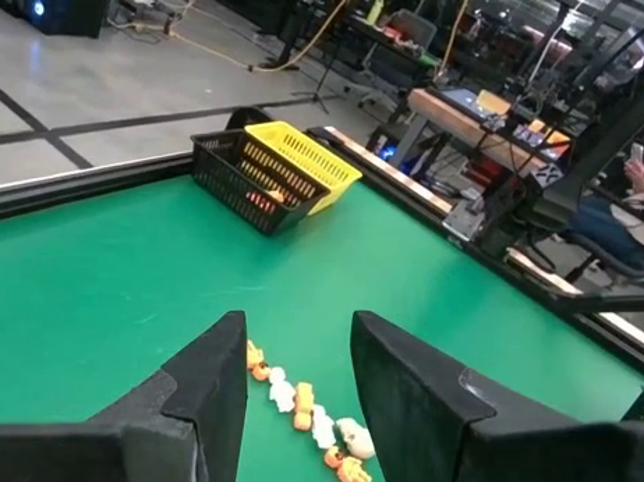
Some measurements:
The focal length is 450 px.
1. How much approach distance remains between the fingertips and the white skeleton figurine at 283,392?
approximately 20.1 cm
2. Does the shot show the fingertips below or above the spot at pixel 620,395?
above
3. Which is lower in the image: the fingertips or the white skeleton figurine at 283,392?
the white skeleton figurine at 283,392
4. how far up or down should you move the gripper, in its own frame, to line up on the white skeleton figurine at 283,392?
down by 16.8 cm
